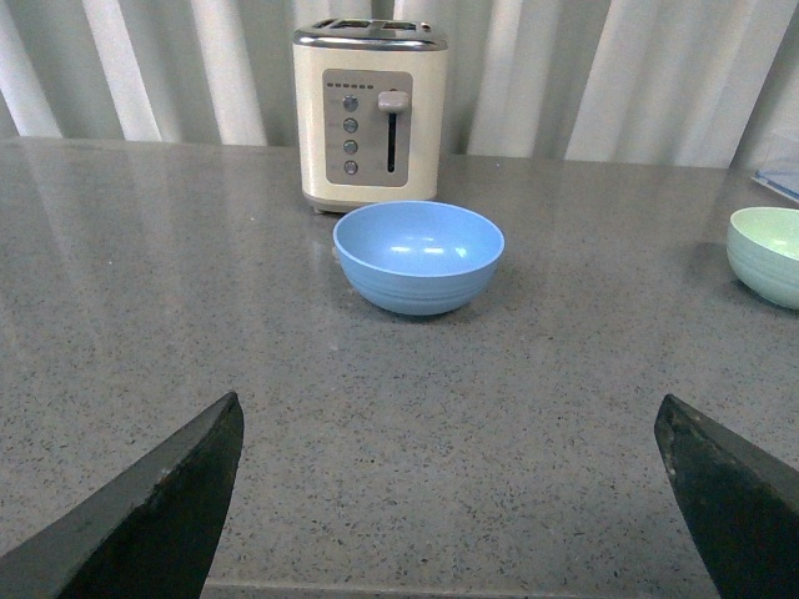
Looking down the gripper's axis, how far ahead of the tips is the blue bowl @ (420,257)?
Roughly 335 mm.
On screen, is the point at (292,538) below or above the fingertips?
Below.
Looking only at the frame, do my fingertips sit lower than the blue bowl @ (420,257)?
Yep.
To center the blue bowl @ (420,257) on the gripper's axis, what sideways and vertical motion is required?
10 mm to the right, then 117 mm down.
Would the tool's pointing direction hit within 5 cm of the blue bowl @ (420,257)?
nope
